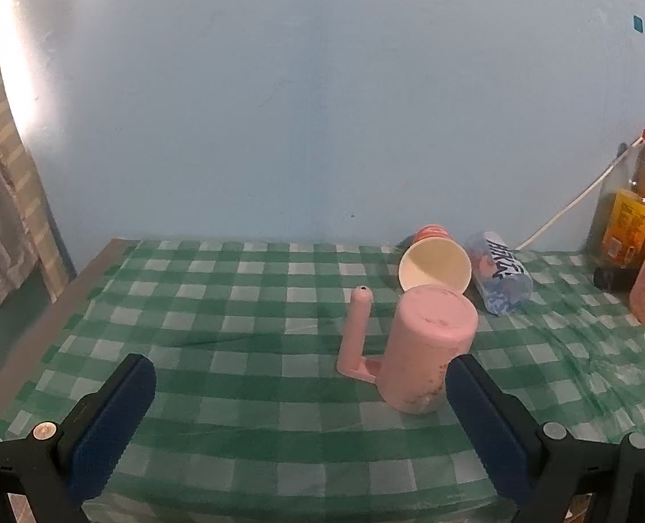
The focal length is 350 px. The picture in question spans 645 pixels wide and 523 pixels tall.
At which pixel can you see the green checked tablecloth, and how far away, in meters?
(244,337), 0.363 meters

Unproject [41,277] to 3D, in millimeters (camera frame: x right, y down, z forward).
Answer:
(-508, 33, 487)

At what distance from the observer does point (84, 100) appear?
41.4 cm

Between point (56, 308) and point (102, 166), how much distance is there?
0.25 metres

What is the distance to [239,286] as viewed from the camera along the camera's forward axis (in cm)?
44.1

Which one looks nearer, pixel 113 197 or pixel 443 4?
pixel 443 4

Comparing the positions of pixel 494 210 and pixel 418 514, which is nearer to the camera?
pixel 418 514

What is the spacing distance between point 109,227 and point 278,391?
44.2cm

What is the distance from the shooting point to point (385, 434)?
0.27m

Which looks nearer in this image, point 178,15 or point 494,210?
point 178,15

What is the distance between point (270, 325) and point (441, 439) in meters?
0.22

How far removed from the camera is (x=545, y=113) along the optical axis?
0.43 m

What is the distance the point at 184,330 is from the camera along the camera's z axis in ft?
1.19

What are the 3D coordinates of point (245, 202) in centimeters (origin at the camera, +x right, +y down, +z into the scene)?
(-11.5, -8.8, 51.4)

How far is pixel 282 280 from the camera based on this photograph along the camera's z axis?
0.46 metres

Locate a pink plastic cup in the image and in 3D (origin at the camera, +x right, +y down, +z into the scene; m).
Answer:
[427, 349], at (0.079, 0.066, 0.250)

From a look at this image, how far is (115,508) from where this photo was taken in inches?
7.30

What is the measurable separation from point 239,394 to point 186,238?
328 mm

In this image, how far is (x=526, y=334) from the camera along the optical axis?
37.2 cm
